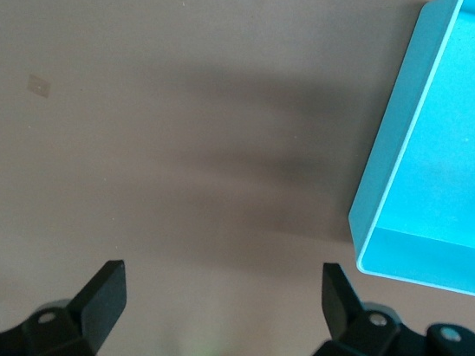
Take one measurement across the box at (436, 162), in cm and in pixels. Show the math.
Actual span ≈ 32.3 cm
Opposite edges: (436, 0), (436, 286)
Apparent span = 286 − 0 = 286 px
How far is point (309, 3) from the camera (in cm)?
39.4
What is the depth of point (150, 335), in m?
0.588
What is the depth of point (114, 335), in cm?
59.4
